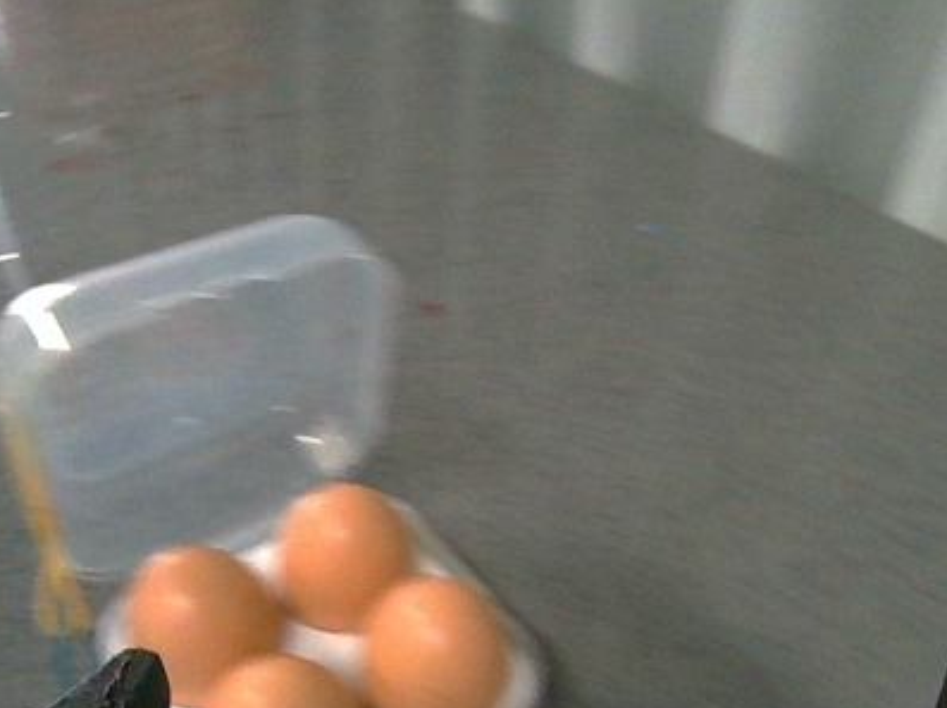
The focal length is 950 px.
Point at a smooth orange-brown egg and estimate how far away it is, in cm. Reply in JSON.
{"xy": [344, 542], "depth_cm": 26.7}
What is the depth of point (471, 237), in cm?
52.6
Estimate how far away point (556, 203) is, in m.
0.56
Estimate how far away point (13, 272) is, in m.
0.47
